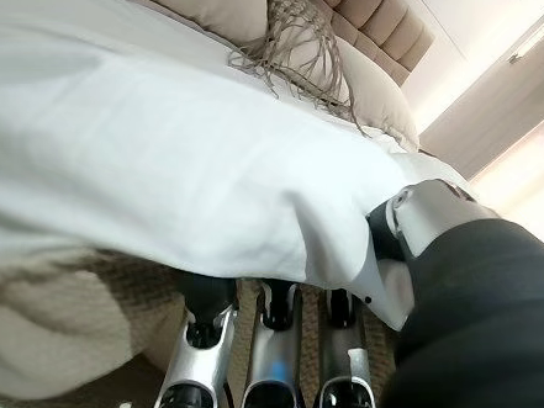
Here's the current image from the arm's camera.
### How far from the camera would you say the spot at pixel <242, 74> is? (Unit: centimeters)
97.6 centimeters

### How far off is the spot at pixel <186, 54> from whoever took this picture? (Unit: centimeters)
82.9 centimeters

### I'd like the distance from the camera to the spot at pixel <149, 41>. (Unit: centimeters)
76.3 centimeters

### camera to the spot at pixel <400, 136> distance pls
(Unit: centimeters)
168.4 centimeters

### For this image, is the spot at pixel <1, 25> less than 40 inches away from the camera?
yes

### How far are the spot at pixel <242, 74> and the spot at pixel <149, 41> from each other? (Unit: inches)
10.4 inches

